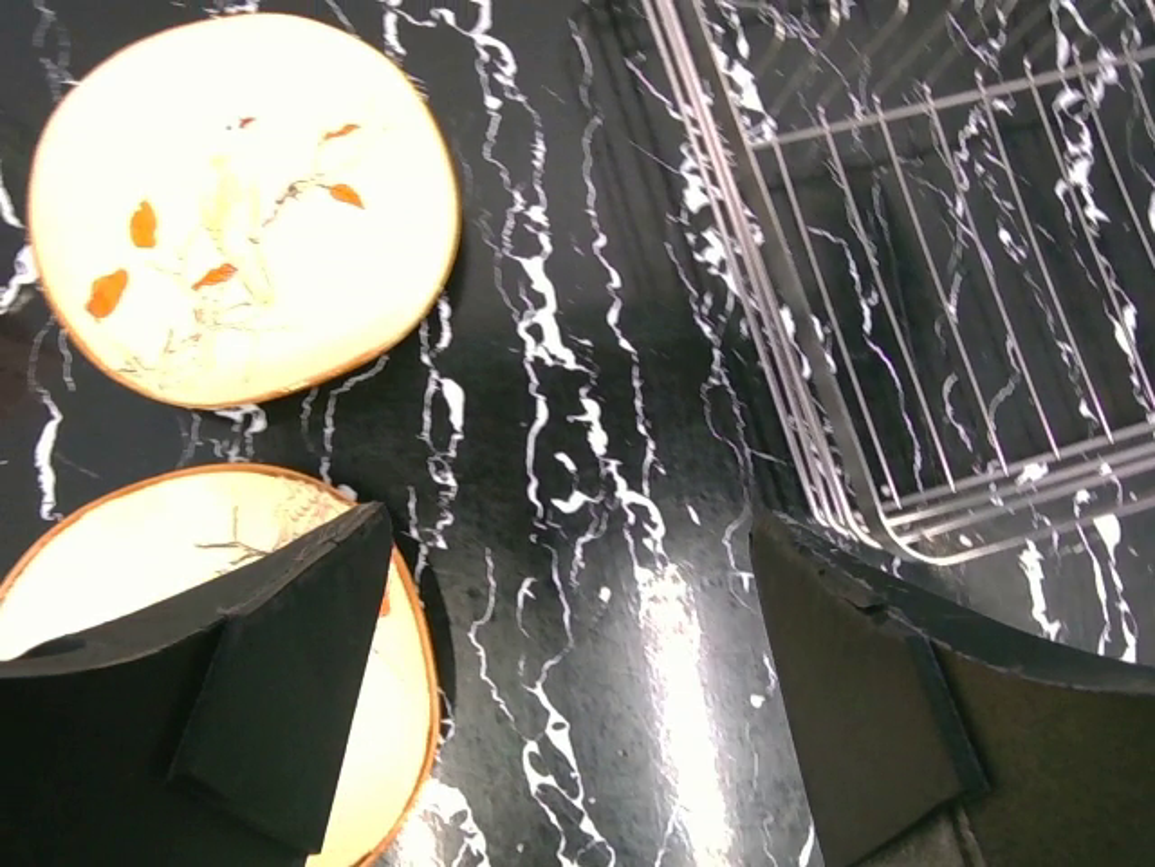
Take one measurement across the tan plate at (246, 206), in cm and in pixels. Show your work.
True span ~ 19.9 cm
Edge pixels: (39, 264), (446, 151)
Span in the image = sqrt((446 - 39)**2 + (264 - 151)**2) = 422 px
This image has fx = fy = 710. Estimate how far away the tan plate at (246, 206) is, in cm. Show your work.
Depth = focal length * true span / span in the image = 710 * 19.9 / 422 = 33.5 cm
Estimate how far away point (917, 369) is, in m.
0.374
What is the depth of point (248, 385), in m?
0.327
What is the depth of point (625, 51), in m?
0.391
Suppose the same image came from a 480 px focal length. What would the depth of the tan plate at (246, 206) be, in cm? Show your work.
Depth = focal length * true span / span in the image = 480 * 19.9 / 422 = 22.6 cm
